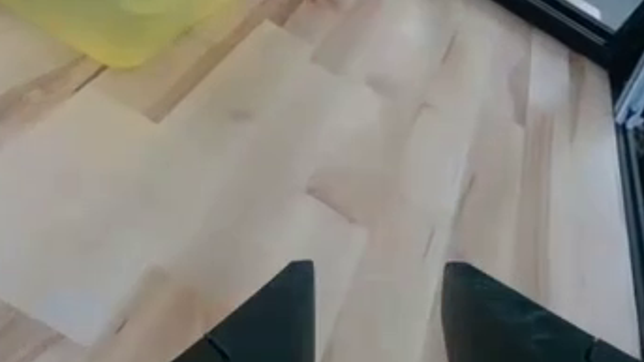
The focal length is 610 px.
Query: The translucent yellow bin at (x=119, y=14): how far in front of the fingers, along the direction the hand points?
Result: around 8.9 inches
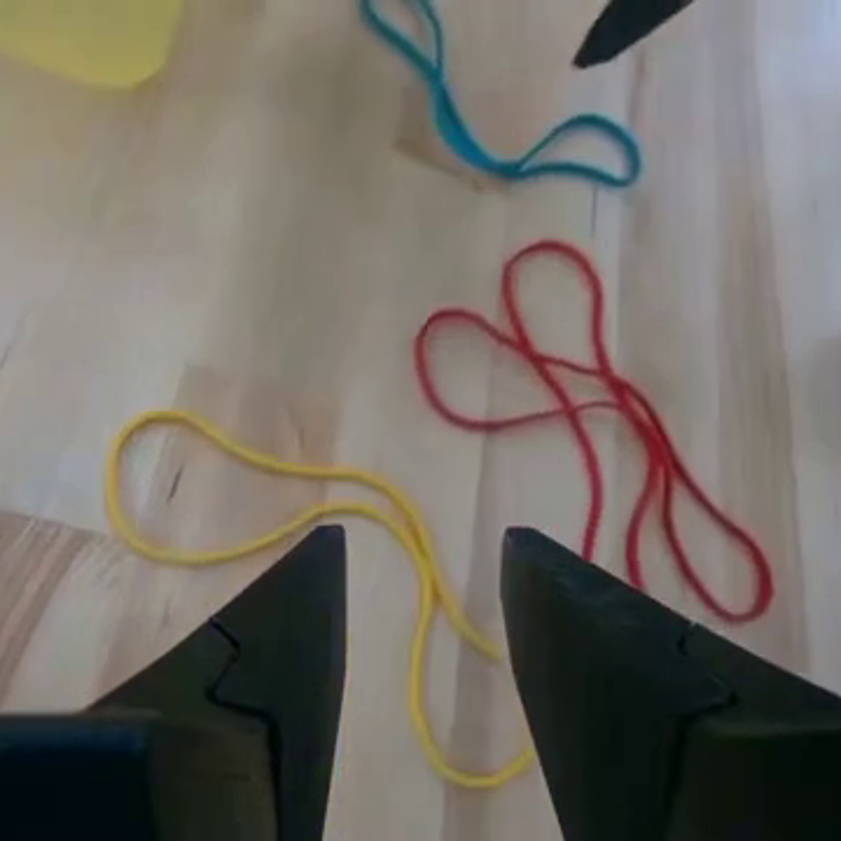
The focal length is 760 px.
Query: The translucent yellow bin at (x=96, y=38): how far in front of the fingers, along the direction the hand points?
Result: around 5.6 inches
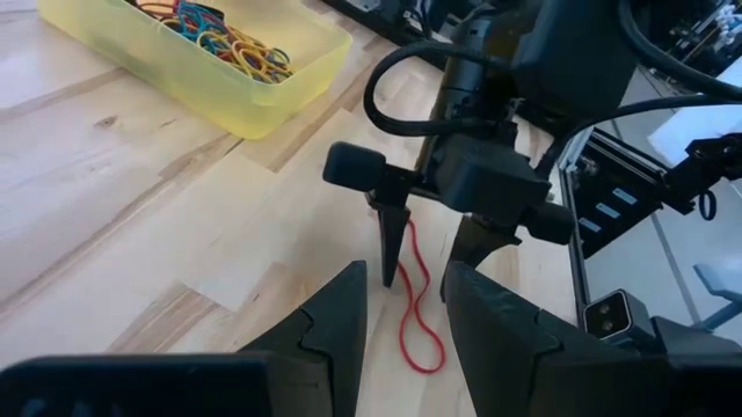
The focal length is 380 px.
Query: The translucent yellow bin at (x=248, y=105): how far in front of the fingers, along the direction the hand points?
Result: around 8.9 inches
